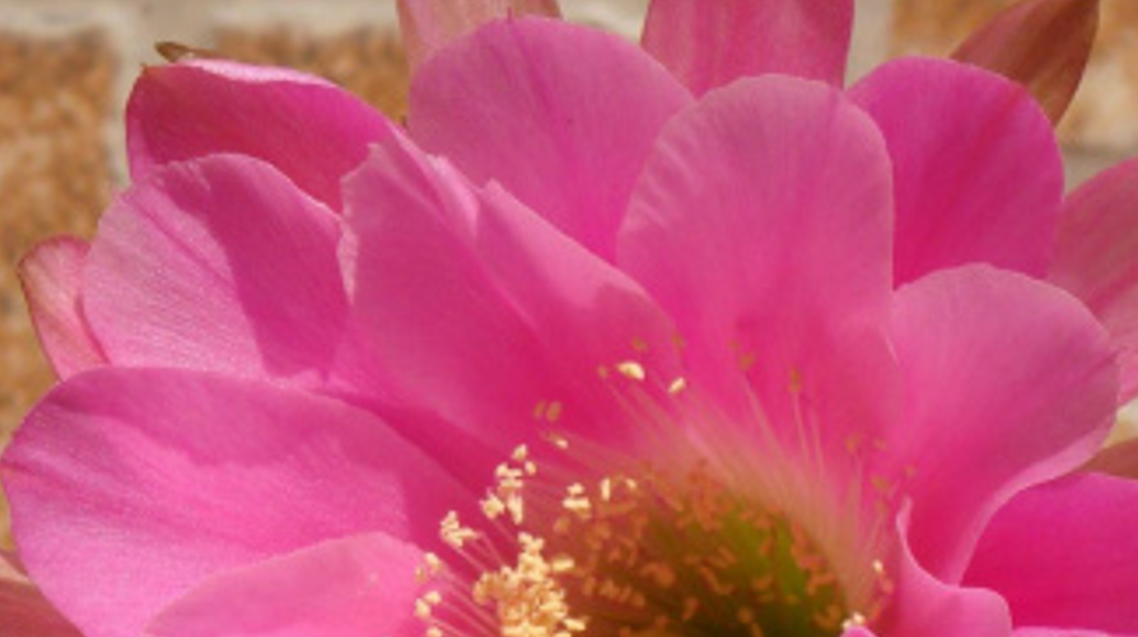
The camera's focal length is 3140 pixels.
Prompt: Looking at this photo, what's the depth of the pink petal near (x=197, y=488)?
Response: 22.6 cm

